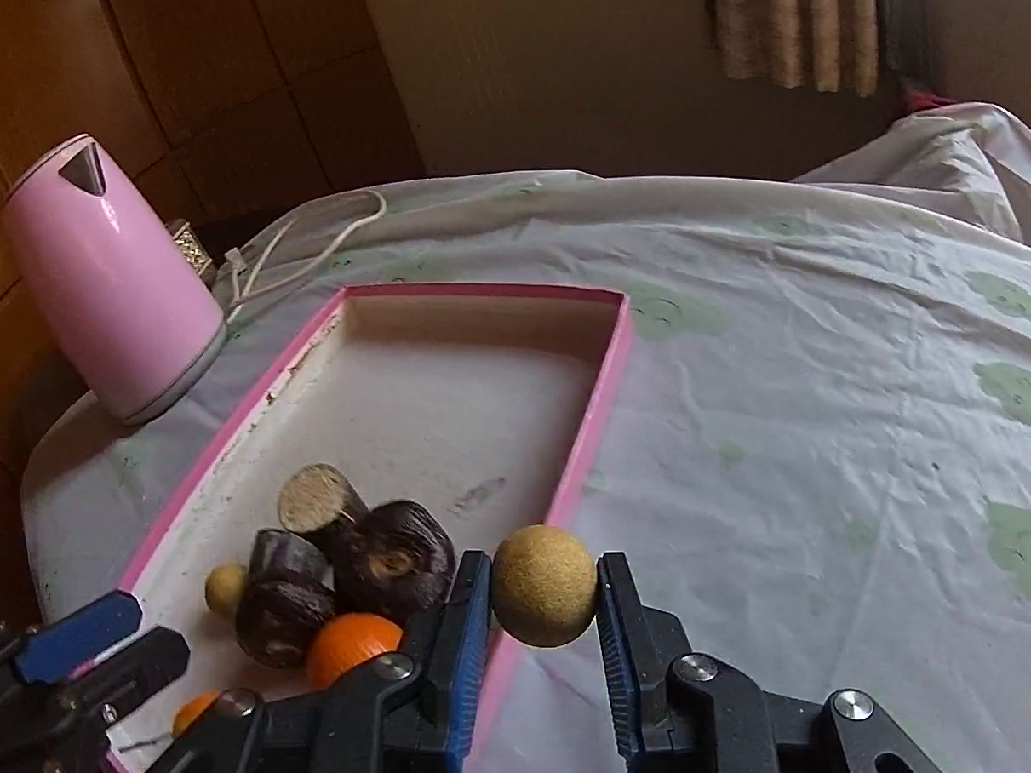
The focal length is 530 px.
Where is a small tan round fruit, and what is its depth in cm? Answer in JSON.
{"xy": [542, 566], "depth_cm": 10.9}
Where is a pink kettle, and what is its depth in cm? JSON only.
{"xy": [117, 289], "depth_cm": 29.3}
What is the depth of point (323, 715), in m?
0.064
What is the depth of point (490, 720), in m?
0.156
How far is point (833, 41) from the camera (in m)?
0.614
